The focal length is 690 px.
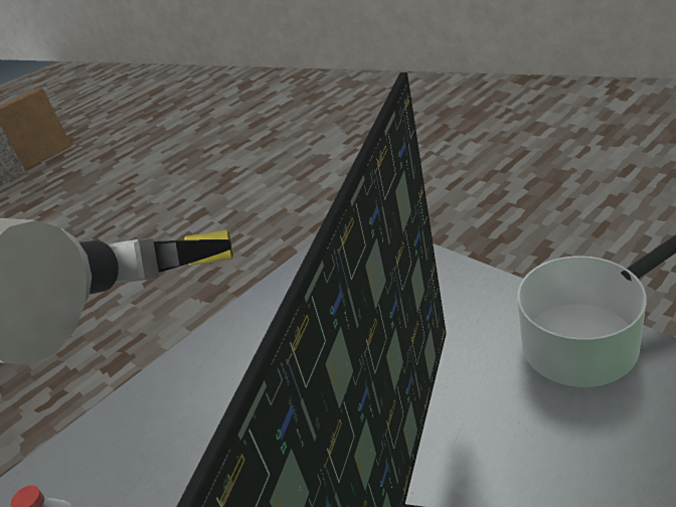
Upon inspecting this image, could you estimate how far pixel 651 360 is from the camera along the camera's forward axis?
92.9cm

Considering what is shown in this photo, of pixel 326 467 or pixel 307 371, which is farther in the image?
pixel 326 467

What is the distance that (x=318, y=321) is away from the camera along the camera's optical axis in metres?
0.47

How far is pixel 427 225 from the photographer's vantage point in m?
0.77

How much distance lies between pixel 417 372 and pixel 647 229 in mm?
1807

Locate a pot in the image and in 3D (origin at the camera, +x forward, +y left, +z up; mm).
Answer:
(592, 312), at (1017, -384, -89)

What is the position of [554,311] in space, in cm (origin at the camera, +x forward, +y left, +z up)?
(103.5, -33.2, -8.9)

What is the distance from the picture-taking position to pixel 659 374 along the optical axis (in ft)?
2.98

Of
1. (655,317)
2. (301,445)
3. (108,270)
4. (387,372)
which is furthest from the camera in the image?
(655,317)

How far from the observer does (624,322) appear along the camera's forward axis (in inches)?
38.90

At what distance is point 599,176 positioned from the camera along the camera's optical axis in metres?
2.56

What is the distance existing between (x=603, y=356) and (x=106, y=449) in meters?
0.71

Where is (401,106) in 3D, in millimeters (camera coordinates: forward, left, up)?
(655, -61, 141)

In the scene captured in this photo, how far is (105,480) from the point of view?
3.182 ft

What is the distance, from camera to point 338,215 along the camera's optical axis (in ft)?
1.65

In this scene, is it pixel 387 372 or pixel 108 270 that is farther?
pixel 387 372

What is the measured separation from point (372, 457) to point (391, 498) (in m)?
0.09

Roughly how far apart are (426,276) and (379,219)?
190 mm
